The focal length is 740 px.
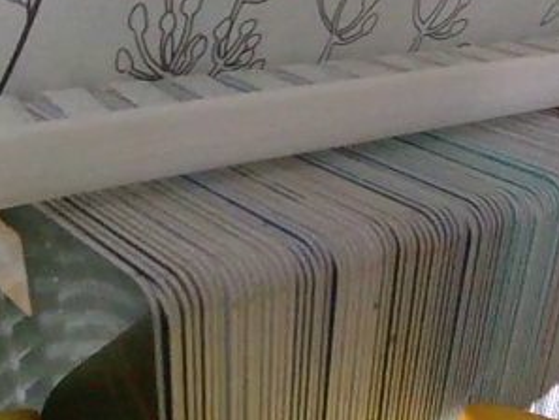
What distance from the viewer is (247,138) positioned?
7.6 cm

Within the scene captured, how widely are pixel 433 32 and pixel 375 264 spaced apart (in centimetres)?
8.2

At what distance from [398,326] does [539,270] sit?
0.84 inches

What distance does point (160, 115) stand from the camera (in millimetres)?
70

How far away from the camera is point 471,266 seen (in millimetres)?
81

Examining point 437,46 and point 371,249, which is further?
point 437,46

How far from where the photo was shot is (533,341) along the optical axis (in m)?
0.10

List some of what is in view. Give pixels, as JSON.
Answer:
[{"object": "clear tray", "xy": [202, 136]}]

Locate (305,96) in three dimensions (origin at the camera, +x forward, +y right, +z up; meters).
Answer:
(0.078, 0.003, 0.012)

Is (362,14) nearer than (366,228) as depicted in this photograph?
No

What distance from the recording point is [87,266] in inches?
2.69

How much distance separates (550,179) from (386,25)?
57mm

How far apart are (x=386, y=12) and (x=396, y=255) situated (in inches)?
2.84

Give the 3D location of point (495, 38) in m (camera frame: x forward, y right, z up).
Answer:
(0.152, 0.045, 0.035)

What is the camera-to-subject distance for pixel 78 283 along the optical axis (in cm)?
7.1

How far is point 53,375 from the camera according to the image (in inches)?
3.37

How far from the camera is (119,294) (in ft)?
0.22
